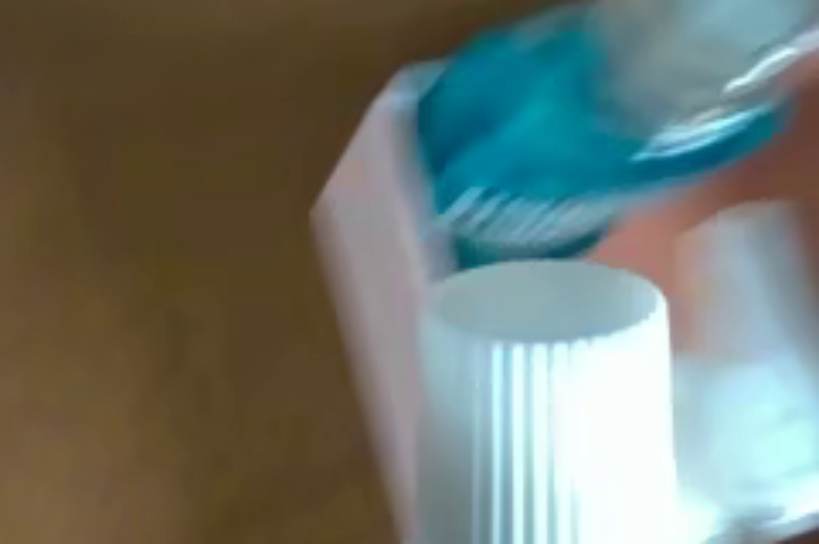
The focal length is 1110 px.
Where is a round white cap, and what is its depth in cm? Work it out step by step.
Pixel: (548, 511)
Edges: (419, 433), (671, 433)
Apparent size = 671 − 419 = 252 px
Physical size ≈ 1.6 cm
Depth = focal length × physical size / apparent size = 1110 × 1.6 / 252 = 7.0 cm
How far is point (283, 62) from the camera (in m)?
0.346
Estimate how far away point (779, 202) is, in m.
0.401
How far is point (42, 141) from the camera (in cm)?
31.7
